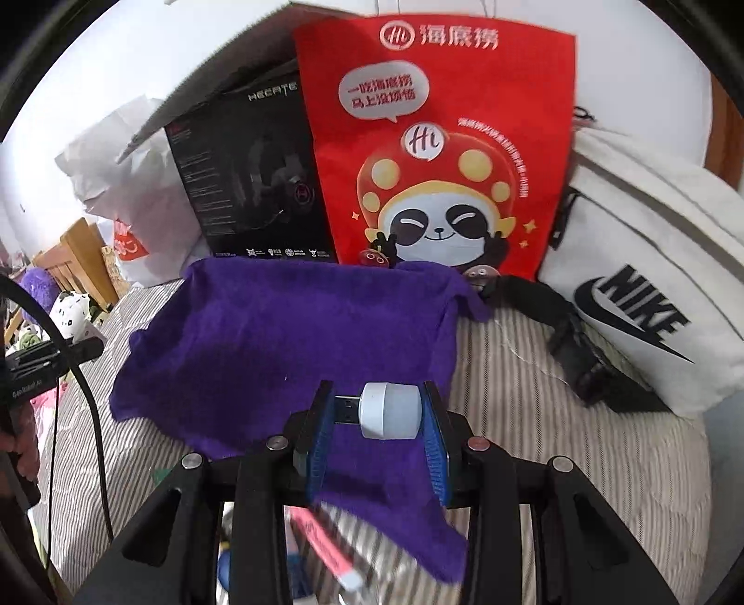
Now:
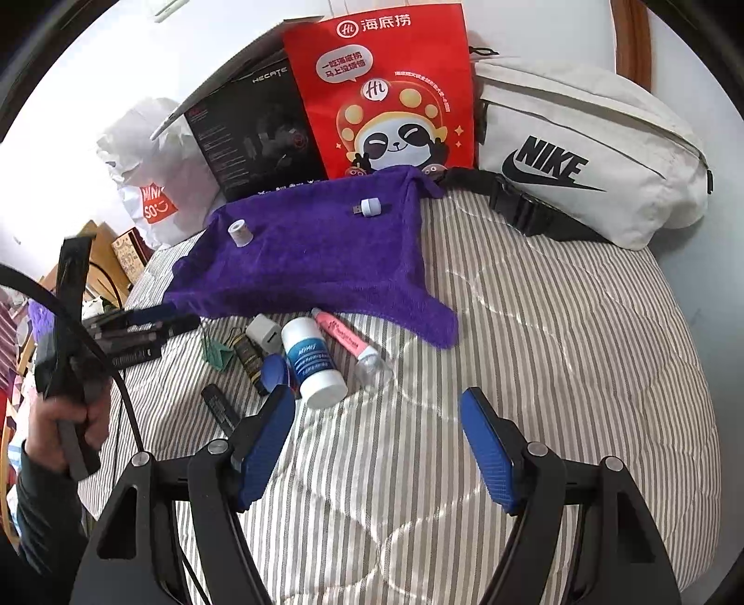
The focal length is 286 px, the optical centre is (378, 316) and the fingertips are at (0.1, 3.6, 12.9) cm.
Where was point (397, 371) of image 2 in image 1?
[384, 594]
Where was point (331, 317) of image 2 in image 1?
[308, 514]
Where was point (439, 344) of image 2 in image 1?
[441, 577]
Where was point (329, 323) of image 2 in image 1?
[305, 523]
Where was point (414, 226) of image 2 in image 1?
[445, 379]
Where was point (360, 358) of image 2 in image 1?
[340, 579]
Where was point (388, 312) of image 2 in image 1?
[387, 532]
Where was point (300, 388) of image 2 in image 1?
out of view
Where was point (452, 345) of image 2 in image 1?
[457, 581]
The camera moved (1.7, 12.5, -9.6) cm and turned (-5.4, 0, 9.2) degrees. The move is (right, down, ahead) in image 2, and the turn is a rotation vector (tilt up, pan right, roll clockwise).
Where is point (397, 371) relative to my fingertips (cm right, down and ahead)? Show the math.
In image 1: (384, 594)
Lens distortion: too large to triangulate
Depth by eye ~ 23.5 cm
Right of the camera = (x - centre x) * depth / focal length = (397 - 378) * 23.5 / 286 = 1.6 cm
Down from the camera = (y - centre y) * depth / focal length = (371 - 316) * 23.5 / 286 = 4.5 cm
From the fingertips = (right, down, depth) - fingertips = (1.6, 4.5, 23.5) - (0.1, 3.6, 12.9) = (1.5, 0.9, 10.6) cm
Would the fingertips close on that exact spot? no
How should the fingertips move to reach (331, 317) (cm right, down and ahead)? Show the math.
In image 1: (308, 514)
Lens distortion: too large to triangulate
Depth by eye ~ 26.6 cm
Right of the camera = (x - centre x) * depth / focal length = (331 - 378) * 26.6 / 286 = -4.4 cm
Down from the camera = (y - centre y) * depth / focal length = (317 - 316) * 26.6 / 286 = 0.1 cm
From the fingertips = (right, down, depth) - fingertips = (-4.4, 0.1, 26.6) - (0.1, 3.6, 12.9) = (-4.5, -3.5, 13.7) cm
Would the fingertips close on that exact spot? no
